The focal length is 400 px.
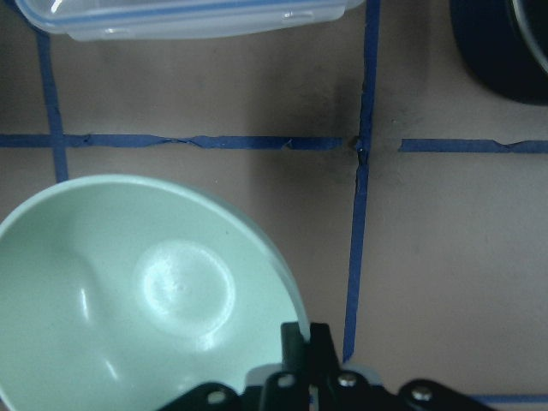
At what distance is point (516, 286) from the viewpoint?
0.341m

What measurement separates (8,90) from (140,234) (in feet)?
0.652

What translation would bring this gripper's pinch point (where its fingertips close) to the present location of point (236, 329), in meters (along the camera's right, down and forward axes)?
(-0.033, 0.006, 0.047)

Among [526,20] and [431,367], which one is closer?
[526,20]

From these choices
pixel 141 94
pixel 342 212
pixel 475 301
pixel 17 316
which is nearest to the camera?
pixel 17 316

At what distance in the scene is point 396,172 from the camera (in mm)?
315

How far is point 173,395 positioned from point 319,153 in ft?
0.638

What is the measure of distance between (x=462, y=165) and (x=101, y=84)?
0.937ft

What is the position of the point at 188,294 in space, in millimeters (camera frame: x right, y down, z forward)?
(-48, 49, 211)

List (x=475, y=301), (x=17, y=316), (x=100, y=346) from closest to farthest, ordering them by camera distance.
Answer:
(x=17, y=316), (x=100, y=346), (x=475, y=301)

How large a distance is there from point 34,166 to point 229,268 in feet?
0.681

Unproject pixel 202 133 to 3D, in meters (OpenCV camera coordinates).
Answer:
(-0.059, -0.054, 0.306)

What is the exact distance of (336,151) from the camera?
0.310m

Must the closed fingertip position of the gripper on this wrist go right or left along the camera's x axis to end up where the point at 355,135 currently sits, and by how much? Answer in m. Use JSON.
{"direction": "right", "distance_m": 0.049}

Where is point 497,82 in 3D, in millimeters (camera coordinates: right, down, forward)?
(154, -85, 279)

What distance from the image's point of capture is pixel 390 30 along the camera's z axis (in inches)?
11.34

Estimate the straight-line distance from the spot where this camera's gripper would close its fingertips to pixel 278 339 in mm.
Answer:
29

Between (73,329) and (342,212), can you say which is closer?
(73,329)

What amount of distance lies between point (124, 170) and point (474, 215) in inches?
11.24

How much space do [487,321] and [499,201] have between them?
11.0cm

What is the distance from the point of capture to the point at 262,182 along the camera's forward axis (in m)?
0.317

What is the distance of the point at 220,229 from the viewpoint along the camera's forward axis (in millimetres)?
188

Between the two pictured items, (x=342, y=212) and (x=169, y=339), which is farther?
(x=342, y=212)

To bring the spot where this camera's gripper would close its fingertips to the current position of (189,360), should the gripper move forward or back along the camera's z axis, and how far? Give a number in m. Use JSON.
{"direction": "forward", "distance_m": 0.051}

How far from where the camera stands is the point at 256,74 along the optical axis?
29.5cm

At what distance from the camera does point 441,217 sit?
325 millimetres

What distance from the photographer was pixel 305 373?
0.122 metres
